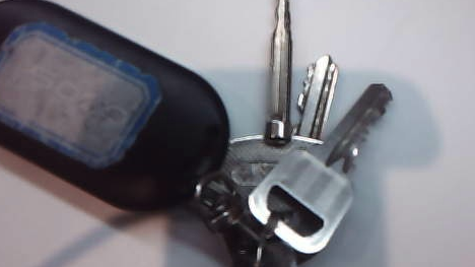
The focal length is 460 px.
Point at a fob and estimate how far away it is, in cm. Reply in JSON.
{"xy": [107, 114], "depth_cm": 10.3}
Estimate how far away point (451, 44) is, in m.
0.130
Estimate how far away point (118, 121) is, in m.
0.103
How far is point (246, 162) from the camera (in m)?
0.113
